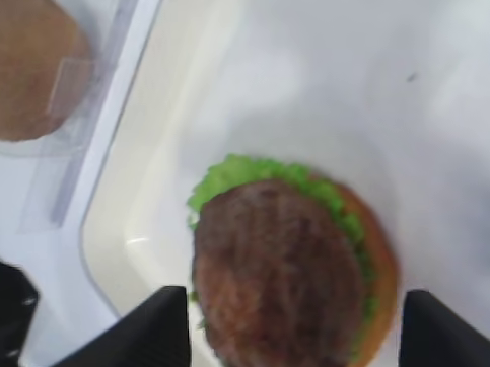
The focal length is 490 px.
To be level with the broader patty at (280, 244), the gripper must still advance 7.8 cm.
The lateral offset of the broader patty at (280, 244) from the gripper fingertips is 0.8 cm left.
